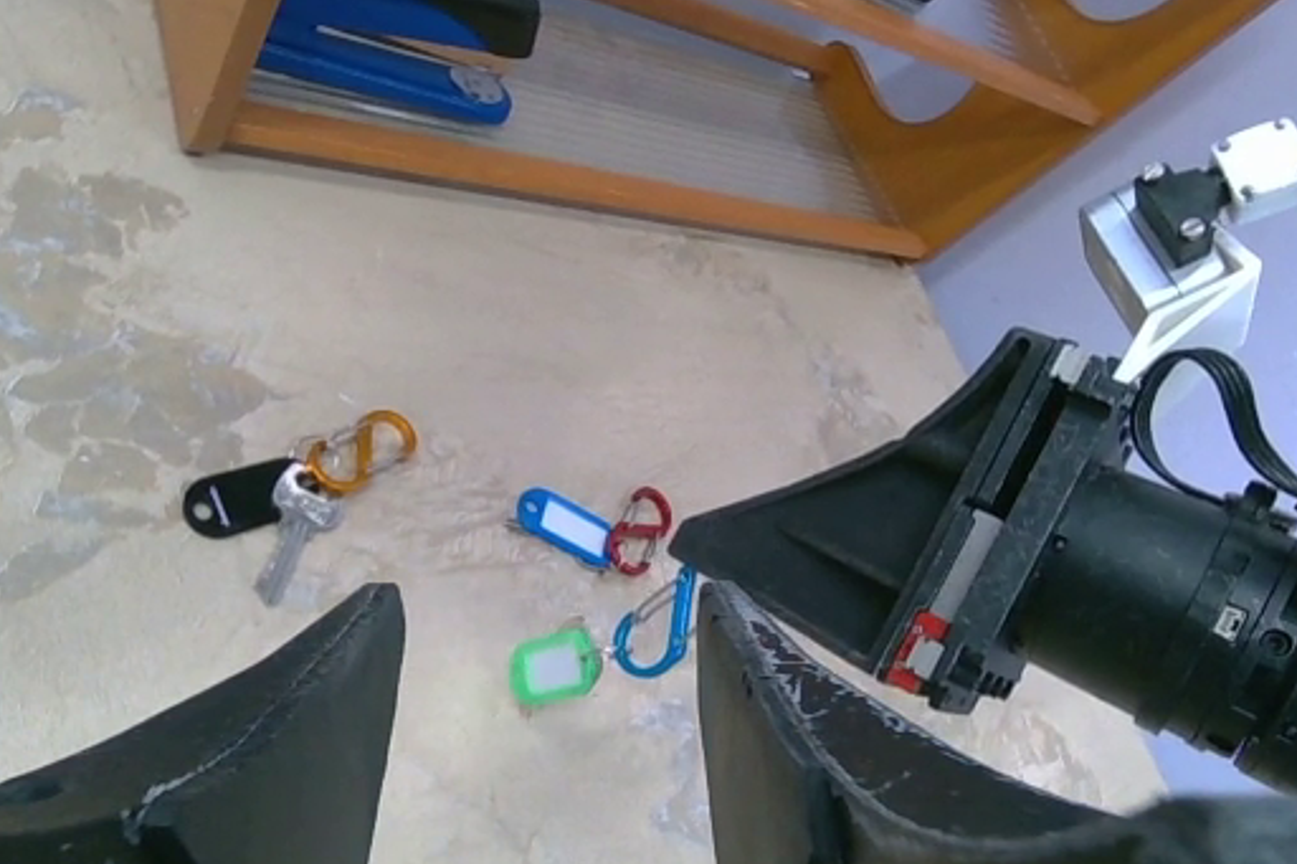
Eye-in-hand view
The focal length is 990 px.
Width-wise, the green key near <553, 665> comes in at 2.5 cm.
Of the blue tag and the black-tagged key near <244, 500>, the one sitting further away is the blue tag.
Looking through the camera, the green key near <553, 665> is about 37.8 cm away.
